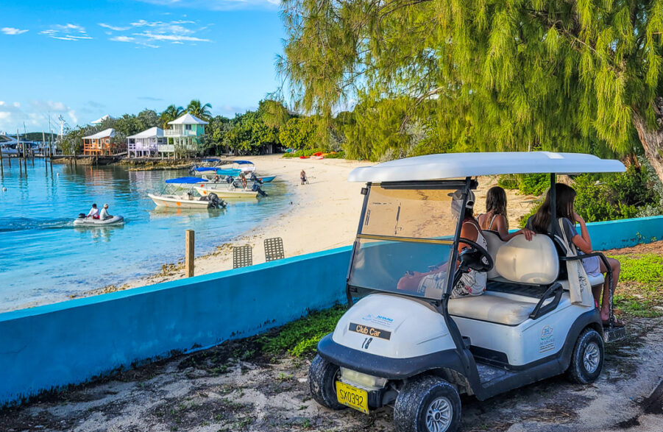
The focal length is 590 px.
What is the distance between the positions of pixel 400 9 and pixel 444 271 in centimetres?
857

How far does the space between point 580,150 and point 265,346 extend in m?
8.16

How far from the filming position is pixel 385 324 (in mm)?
4239

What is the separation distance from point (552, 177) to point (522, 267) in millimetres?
952

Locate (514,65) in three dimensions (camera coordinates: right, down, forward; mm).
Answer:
(3077, -2535, 9918)

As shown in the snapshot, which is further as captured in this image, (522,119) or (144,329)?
(522,119)

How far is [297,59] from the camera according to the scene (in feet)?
36.5

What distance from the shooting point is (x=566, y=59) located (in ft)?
34.2

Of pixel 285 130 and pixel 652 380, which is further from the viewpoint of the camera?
pixel 285 130

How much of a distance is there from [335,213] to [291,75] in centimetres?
2172

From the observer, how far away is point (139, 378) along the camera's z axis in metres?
5.69

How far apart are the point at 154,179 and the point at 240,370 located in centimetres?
6896

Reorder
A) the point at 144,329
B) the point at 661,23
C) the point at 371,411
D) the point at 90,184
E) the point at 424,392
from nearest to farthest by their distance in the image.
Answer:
the point at 424,392 < the point at 371,411 < the point at 144,329 < the point at 661,23 < the point at 90,184

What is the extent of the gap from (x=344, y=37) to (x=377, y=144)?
2.32 metres

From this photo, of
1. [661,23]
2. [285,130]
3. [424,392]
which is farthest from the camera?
[285,130]

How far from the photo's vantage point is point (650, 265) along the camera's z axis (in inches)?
408

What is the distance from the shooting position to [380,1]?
11.4 metres

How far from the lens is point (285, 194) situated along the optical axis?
46848mm

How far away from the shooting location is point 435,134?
43.7ft

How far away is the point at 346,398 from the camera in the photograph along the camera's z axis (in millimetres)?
4424

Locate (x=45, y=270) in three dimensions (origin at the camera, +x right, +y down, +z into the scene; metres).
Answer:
(-10.85, 2.06, 22.22)

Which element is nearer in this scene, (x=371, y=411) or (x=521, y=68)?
(x=371, y=411)

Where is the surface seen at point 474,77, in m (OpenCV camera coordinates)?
(2.54, -2.45, 10.45)
